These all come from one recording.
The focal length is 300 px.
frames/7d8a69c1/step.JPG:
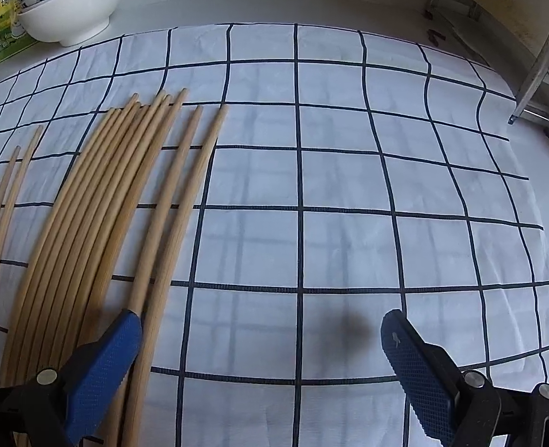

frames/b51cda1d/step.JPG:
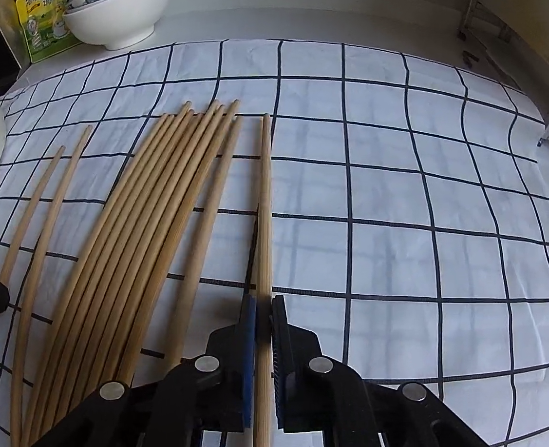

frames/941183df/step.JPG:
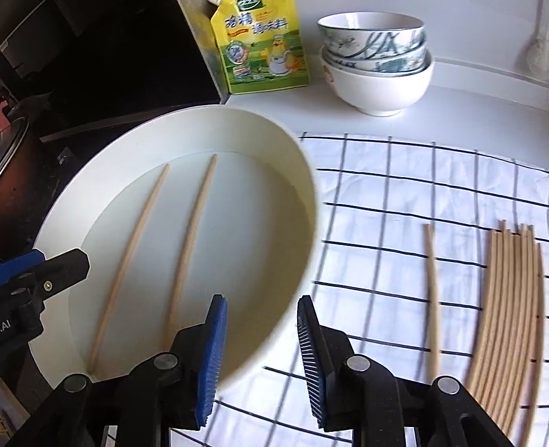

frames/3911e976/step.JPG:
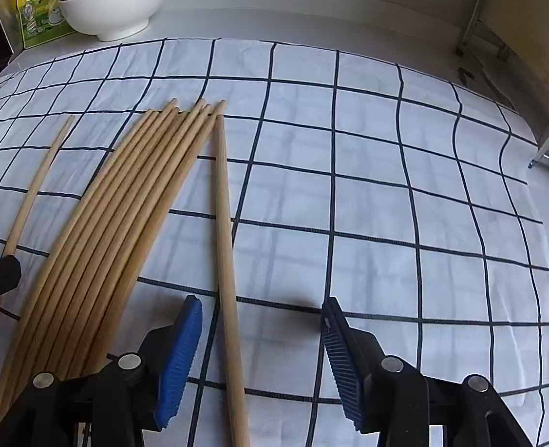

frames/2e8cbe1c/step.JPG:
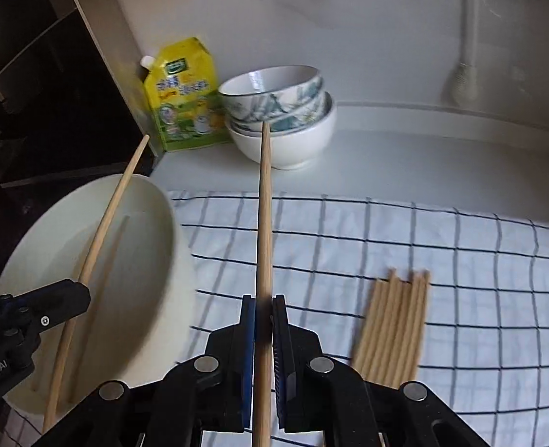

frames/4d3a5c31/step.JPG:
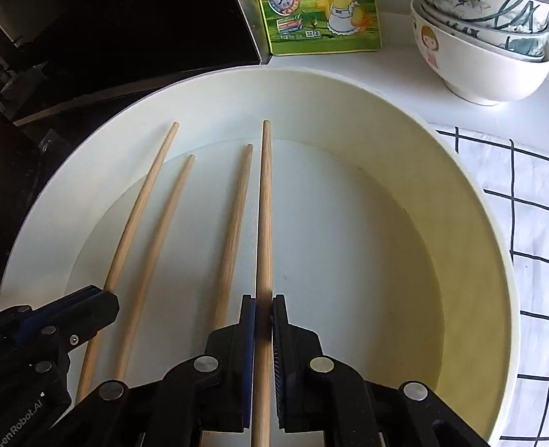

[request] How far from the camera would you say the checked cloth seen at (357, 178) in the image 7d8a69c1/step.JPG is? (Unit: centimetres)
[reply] The checked cloth seen at (357, 178) in the image 7d8a69c1/step.JPG lies at roughly 15.1 centimeters from the camera.
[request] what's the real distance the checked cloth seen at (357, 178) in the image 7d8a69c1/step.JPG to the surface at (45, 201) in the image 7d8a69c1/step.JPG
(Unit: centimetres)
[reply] The vector from the checked cloth seen at (357, 178) in the image 7d8a69c1/step.JPG to the surface at (45, 201) in the image 7d8a69c1/step.JPG has a length of 18.0 centimeters.
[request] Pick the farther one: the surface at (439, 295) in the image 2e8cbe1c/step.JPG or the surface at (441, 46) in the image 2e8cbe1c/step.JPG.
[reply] Ranking the surface at (439, 295) in the image 2e8cbe1c/step.JPG and the surface at (441, 46) in the image 2e8cbe1c/step.JPG by depth, the farther comes out as the surface at (441, 46) in the image 2e8cbe1c/step.JPG.
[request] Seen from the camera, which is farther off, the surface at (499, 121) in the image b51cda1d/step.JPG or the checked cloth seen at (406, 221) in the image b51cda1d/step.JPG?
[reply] Of the surface at (499, 121) in the image b51cda1d/step.JPG and the checked cloth seen at (406, 221) in the image b51cda1d/step.JPG, the camera is farther from the surface at (499, 121) in the image b51cda1d/step.JPG.
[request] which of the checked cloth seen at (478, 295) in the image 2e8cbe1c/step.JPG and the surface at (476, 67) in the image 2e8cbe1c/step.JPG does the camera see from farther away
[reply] Out of the checked cloth seen at (478, 295) in the image 2e8cbe1c/step.JPG and the surface at (476, 67) in the image 2e8cbe1c/step.JPG, the one further from the camera is the surface at (476, 67) in the image 2e8cbe1c/step.JPG.
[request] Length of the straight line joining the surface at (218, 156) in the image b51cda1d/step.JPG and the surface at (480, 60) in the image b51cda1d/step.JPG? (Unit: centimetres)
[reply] Going straight from the surface at (218, 156) in the image b51cda1d/step.JPG to the surface at (480, 60) in the image b51cda1d/step.JPG covers 33.1 centimeters.
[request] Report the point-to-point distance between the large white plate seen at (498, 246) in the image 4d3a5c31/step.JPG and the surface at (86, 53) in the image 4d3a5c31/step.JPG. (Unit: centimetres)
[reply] The segment joining the large white plate seen at (498, 246) in the image 4d3a5c31/step.JPG and the surface at (86, 53) in the image 4d3a5c31/step.JPG has a length of 47.7 centimeters.
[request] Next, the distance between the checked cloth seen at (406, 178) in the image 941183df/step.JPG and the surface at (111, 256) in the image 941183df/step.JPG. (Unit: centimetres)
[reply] The vector from the checked cloth seen at (406, 178) in the image 941183df/step.JPG to the surface at (111, 256) in the image 941183df/step.JPG has a length of 30.3 centimeters.
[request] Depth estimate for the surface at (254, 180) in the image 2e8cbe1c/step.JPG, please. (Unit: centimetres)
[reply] From where the picture was taken, the surface at (254, 180) in the image 2e8cbe1c/step.JPG is about 38.7 centimeters away.
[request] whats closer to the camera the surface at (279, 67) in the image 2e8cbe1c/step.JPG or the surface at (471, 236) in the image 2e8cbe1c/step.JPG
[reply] For the surface at (279, 67) in the image 2e8cbe1c/step.JPG versus the surface at (471, 236) in the image 2e8cbe1c/step.JPG, closer to the camera is the surface at (471, 236) in the image 2e8cbe1c/step.JPG.
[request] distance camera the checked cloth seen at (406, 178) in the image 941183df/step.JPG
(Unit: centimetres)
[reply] The checked cloth seen at (406, 178) in the image 941183df/step.JPG lies at roughly 26.7 centimeters from the camera.
